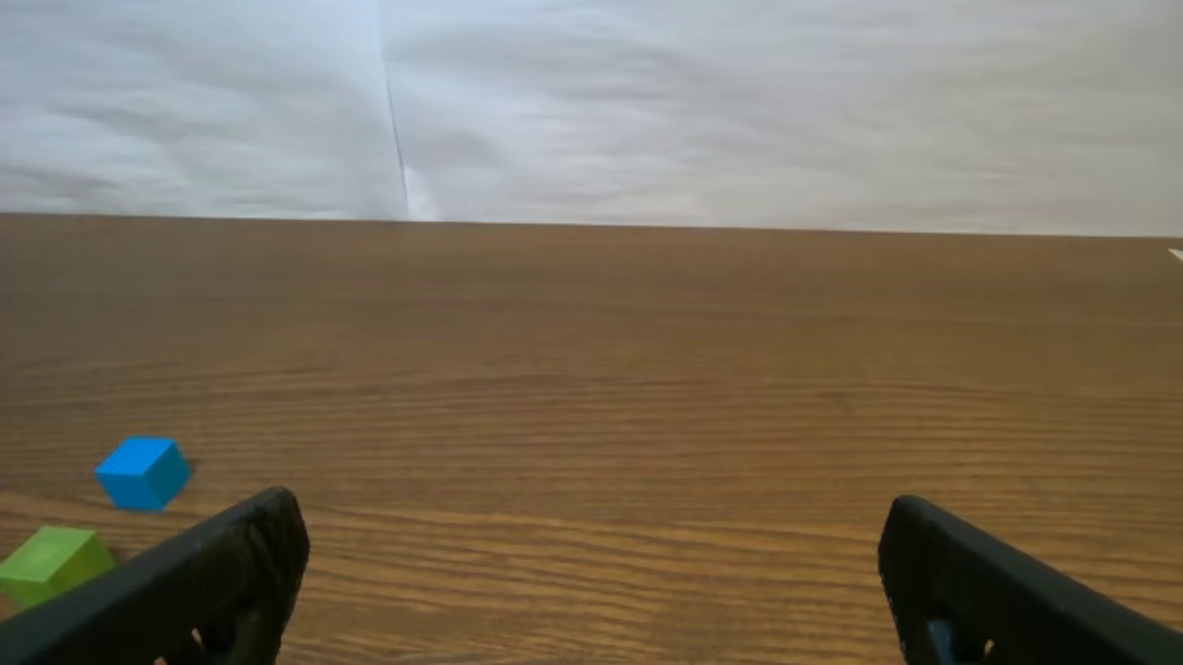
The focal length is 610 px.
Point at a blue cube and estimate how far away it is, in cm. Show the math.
Location: (141, 471)
Edge pixels: (120, 446), (170, 500)
Size in the image = √((170 − 120)² + (500 − 446)²) = 74 px
Real size ≈ 3.9 cm
Distance from the camera = focal length × real size ÷ size in the image = 610 × 3.9 ÷ 74 = 32.1 cm
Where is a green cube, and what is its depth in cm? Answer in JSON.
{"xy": [63, 556], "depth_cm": 26.1}
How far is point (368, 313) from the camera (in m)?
0.488
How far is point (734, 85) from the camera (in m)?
0.548
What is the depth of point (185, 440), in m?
0.364
